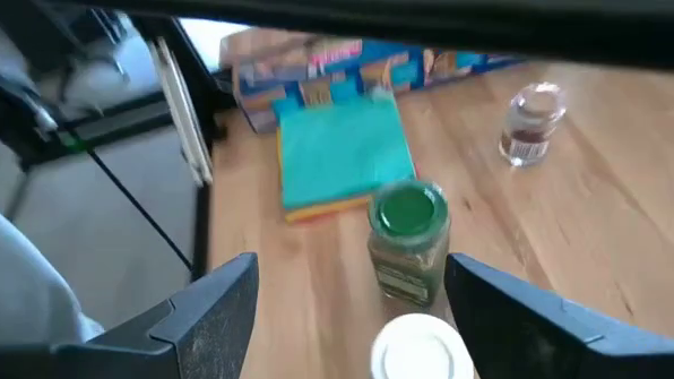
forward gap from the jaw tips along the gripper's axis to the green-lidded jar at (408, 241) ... 82mm.
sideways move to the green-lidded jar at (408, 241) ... Right 38mm.
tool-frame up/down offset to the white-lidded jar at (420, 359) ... Down 67mm.
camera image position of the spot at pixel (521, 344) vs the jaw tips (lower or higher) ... Lower.
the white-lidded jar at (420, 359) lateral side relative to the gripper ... Right.
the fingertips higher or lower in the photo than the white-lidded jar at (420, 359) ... Higher.
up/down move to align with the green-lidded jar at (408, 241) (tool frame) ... Down 32mm.
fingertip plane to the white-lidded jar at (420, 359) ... 33mm.
